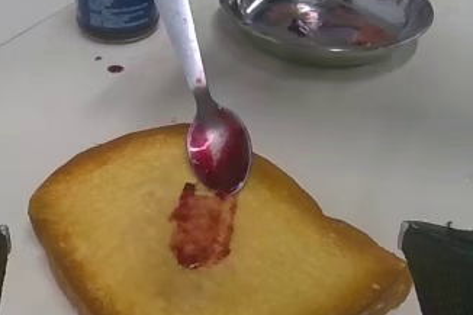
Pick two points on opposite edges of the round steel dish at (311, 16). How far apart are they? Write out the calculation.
True size ≈ 13.0 cm
Opposite edges: (221, 3), (422, 34)
Apparent size = √((422 − 221)² + (34 − 3)²) = 203 px
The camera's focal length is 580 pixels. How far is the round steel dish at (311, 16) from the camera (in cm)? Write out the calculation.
Depth = focal length × true size ÷ apparent size = 580 × 13.0 ÷ 203 = 37.1 cm
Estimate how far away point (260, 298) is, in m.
0.209
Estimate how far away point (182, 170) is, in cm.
26.3
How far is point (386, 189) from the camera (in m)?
0.282
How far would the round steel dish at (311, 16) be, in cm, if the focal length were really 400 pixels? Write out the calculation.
Depth = focal length × true size ÷ apparent size = 400 × 13.0 ÷ 203 = 25.6 cm
